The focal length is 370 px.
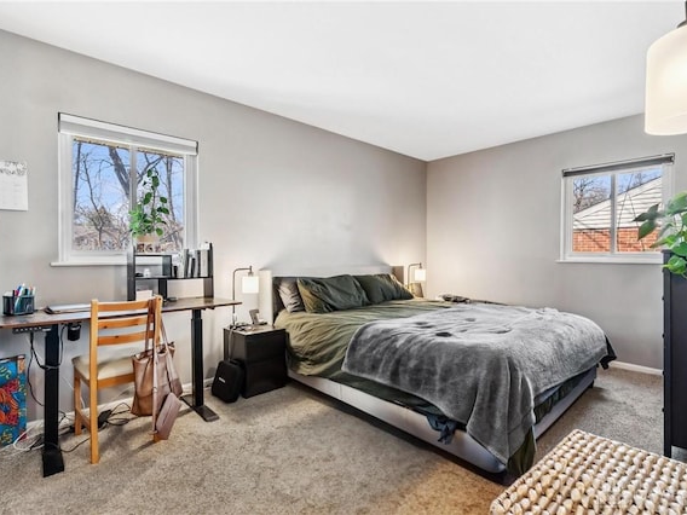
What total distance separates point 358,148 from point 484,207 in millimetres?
1859

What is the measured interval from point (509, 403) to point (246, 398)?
203 cm

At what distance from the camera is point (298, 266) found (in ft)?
13.2

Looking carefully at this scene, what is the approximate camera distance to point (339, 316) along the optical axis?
3.25 metres

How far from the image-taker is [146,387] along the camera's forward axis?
2.18 metres

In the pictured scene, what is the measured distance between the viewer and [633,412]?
2733 mm

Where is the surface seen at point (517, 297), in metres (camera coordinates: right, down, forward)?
(2.17, 0.51, 4.65)

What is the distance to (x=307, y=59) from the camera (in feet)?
8.98

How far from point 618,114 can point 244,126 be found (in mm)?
3736

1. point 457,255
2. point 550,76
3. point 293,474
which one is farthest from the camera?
point 457,255

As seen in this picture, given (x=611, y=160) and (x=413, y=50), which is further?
(x=611, y=160)

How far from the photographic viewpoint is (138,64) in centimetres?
281

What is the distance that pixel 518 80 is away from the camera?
3061mm

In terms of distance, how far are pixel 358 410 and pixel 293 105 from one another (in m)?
2.80

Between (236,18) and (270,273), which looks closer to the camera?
(236,18)

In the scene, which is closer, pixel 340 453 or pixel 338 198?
pixel 340 453

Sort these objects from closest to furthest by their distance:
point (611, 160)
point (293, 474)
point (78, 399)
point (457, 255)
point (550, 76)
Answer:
point (293, 474) → point (78, 399) → point (550, 76) → point (611, 160) → point (457, 255)

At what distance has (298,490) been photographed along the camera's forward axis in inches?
72.4

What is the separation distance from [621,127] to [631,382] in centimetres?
254

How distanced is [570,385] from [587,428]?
282mm

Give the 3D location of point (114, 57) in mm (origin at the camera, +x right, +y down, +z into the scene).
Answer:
(-1682, -1468, 2703)

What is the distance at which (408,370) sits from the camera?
2257 mm

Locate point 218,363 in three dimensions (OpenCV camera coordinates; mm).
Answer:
(-1140, 963, 3359)
